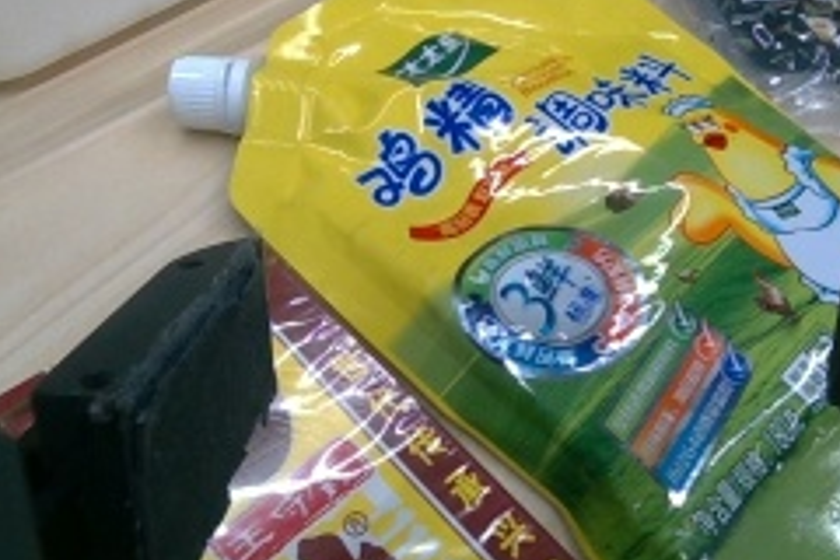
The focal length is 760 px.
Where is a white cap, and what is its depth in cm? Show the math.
Position in the image: (204, 82)
Endpoints: (169, 96), (246, 96)
Span in pixels = 246 - 169 = 77 px
Actual span ≈ 2.1 cm
Depth = focal length × actual span / span in pixels = 760 × 2.1 / 77 = 20.7 cm
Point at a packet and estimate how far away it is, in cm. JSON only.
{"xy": [551, 208], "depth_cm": 18.6}
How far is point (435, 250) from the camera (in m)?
0.178
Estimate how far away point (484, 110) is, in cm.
20.4
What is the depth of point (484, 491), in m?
0.133
